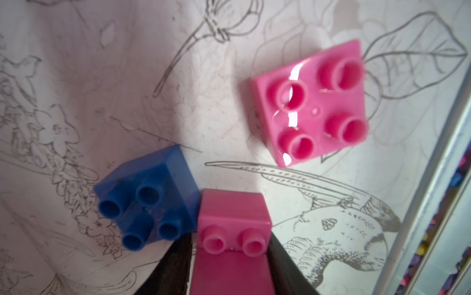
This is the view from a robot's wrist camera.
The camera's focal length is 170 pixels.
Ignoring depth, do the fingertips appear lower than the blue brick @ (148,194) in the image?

Yes.

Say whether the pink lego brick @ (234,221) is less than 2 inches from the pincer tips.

Yes

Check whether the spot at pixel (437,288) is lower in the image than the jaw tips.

Yes.

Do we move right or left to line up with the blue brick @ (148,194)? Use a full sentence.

Relative to my fingers, the blue brick @ (148,194) is on my left.

